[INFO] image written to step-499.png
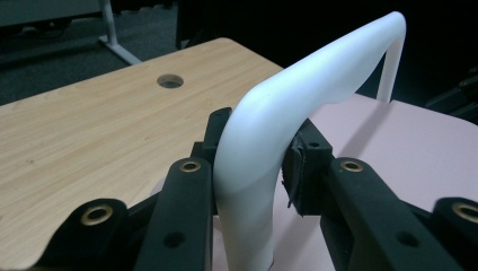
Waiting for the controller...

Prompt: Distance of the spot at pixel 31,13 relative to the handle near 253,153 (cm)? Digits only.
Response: 178.7

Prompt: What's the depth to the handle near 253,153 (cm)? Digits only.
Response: 8.2

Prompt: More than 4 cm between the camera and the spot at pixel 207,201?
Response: yep

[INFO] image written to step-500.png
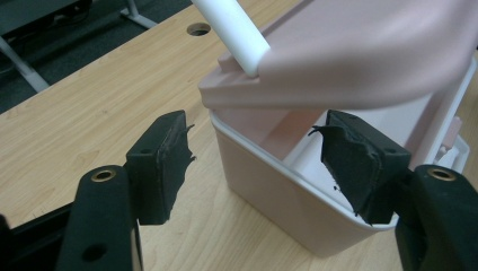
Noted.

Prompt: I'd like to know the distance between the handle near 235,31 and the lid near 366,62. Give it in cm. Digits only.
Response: 6.5

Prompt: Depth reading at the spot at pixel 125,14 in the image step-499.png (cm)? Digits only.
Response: 213.8

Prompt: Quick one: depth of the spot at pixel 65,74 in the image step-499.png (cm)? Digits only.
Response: 147.1

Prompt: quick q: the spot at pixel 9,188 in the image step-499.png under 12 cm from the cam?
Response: nope

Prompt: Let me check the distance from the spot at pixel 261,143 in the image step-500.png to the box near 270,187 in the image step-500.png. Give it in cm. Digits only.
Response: 3.6

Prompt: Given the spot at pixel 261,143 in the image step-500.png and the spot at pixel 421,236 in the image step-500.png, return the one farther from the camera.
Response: spot at pixel 261,143 in the image step-500.png

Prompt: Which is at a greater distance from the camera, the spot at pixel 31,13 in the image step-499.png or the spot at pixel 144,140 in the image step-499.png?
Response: spot at pixel 31,13 in the image step-499.png

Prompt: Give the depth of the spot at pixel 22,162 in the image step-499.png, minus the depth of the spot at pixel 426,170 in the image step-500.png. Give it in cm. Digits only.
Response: 23.0

